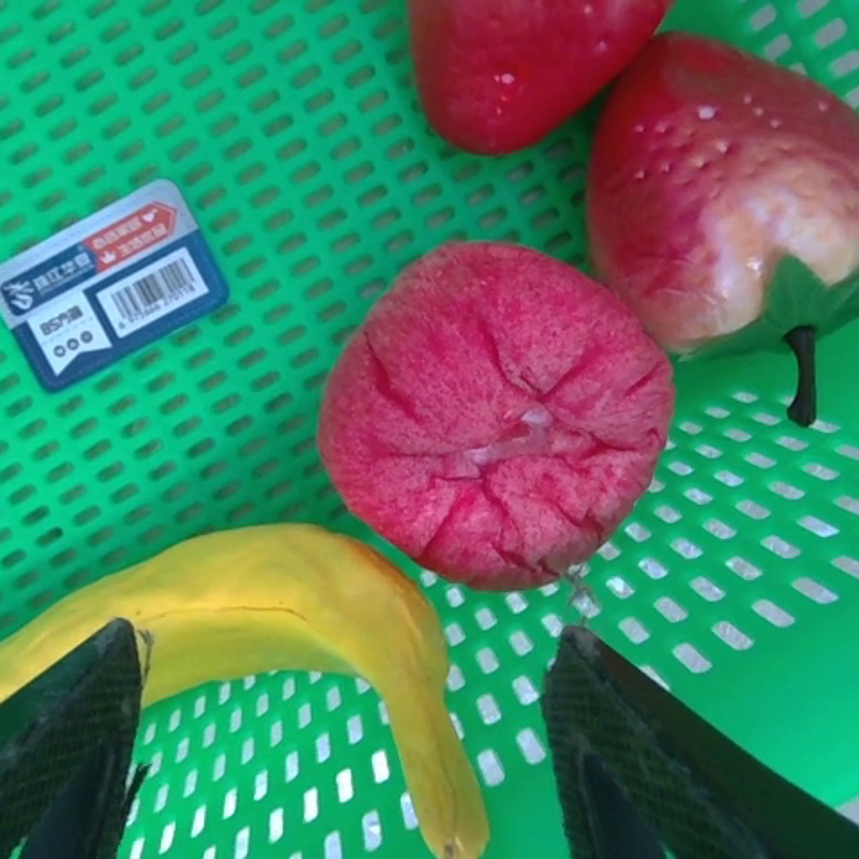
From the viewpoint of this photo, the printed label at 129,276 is 7.0 inches away.
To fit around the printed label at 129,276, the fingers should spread 1.3 inches.
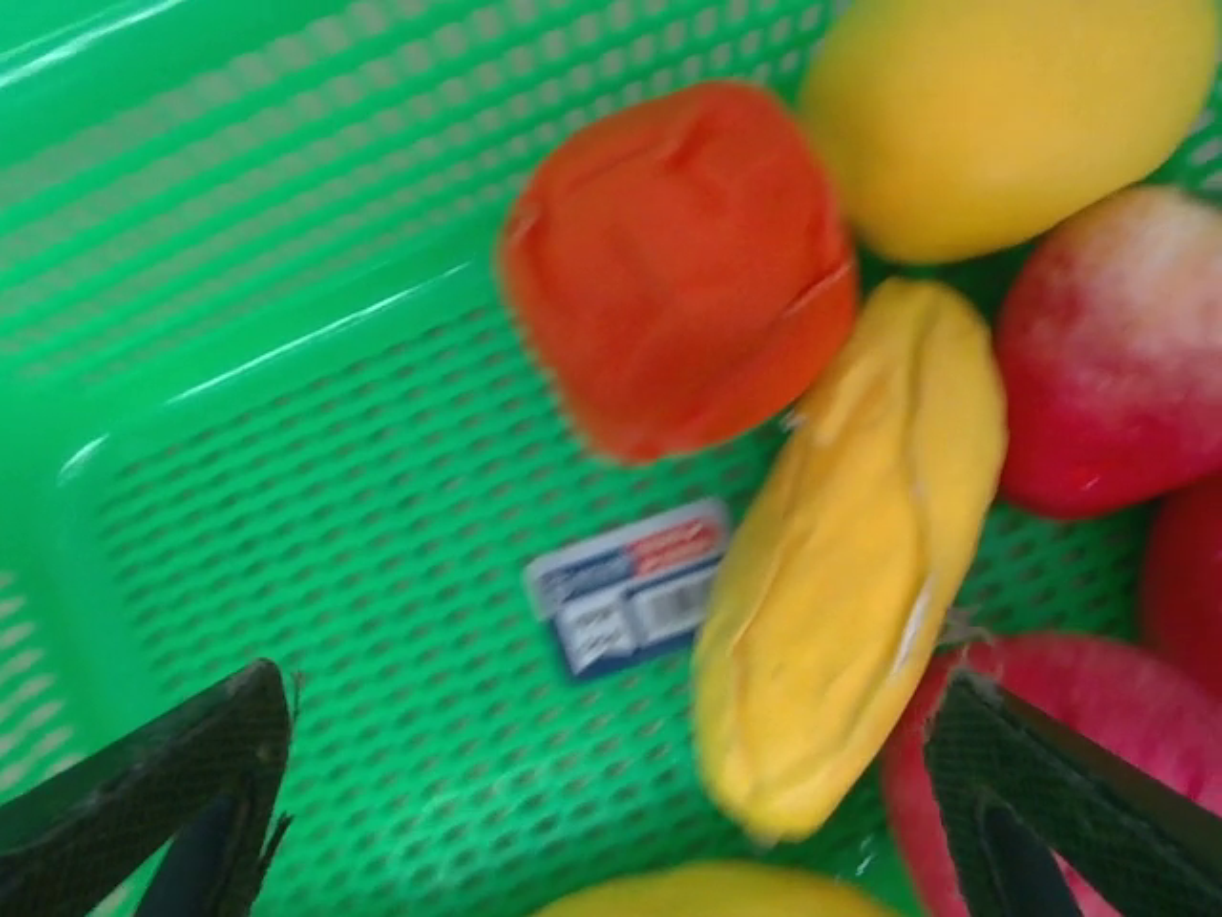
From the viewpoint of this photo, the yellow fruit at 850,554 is 6.0 inches away.
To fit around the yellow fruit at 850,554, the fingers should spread 1.8 inches.
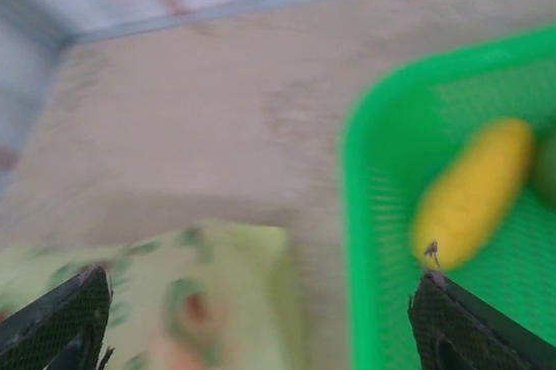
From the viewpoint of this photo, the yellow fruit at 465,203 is 10.7 inches away.
